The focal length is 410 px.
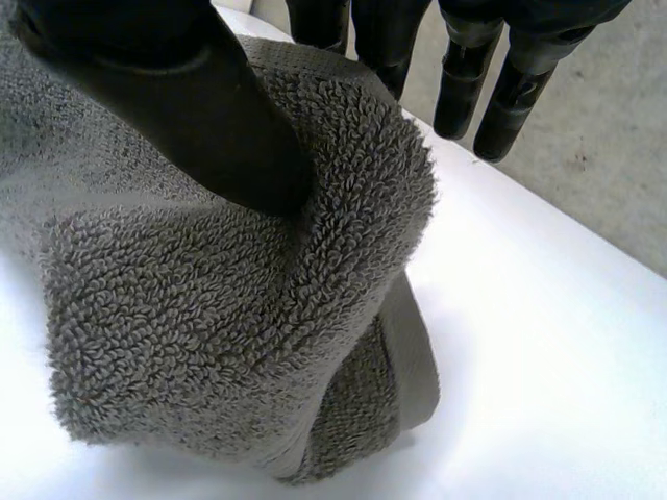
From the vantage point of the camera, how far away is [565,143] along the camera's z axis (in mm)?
597

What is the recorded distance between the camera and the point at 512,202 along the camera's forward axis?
22.65 inches

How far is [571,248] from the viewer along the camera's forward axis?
1.717 ft

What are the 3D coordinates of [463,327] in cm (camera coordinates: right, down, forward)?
(11.0, 6.7, 33.7)

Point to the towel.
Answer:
[208,311]

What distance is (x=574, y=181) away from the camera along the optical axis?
1.965ft

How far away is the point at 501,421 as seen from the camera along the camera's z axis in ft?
0.93

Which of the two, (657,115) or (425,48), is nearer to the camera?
(657,115)

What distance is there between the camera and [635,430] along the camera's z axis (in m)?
0.31

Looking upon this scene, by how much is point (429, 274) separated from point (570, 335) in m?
0.14

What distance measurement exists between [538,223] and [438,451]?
398 millimetres

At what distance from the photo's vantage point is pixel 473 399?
0.29 metres

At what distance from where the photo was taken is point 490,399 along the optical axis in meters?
0.29

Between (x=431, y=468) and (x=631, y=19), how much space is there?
60.0 cm

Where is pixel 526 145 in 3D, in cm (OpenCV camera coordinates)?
(30.5, -15.7, 63.2)

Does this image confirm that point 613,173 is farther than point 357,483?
Yes

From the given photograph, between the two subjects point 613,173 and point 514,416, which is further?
point 613,173

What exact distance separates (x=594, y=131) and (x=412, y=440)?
52.9 cm
